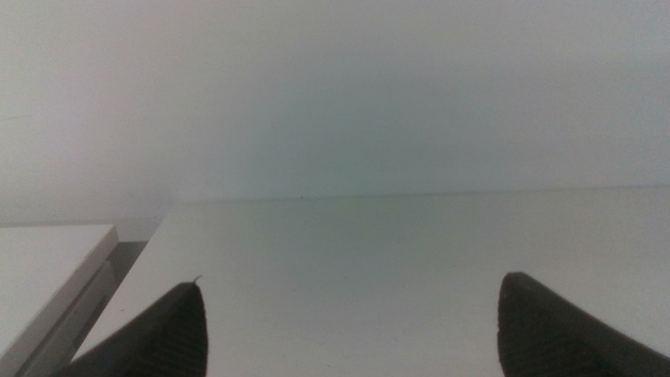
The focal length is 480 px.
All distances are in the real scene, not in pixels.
How much distance lies between pixel [14, 212] and pixel [446, 36], point to point?
about 62.4 cm
What's the straight distance from pixel [430, 71] over to pixel [76, 335]?
about 49.3 cm
Can you measure pixel [354, 247] to pixel [230, 187]?
about 21.7 cm
Tell me: pixel [76, 335] or pixel [430, 71], which is nearer the camera?
pixel [76, 335]
Depth check: is pixel [453, 141] in front of pixel [354, 247] from the camera's point of view?
no
Which is farther away in this picture, pixel [446, 36] or pixel [14, 212]?
pixel [14, 212]
